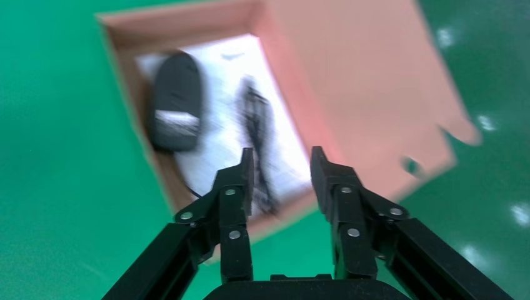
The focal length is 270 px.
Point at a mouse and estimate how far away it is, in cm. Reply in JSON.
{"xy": [176, 103], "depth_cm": 28.4}
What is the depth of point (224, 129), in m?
0.33
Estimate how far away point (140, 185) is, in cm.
28.3
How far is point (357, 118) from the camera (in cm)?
32.4
